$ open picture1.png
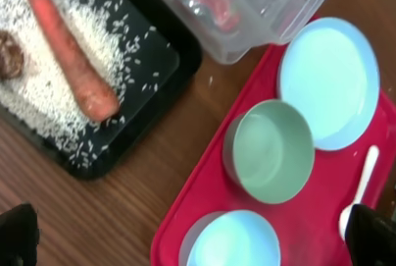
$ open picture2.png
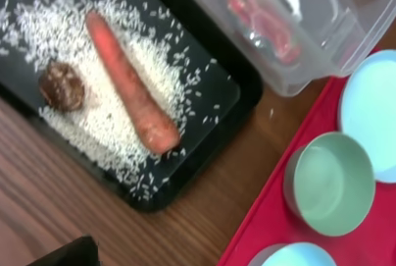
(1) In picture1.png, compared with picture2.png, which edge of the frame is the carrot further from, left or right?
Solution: right
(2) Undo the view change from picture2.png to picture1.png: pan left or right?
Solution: left
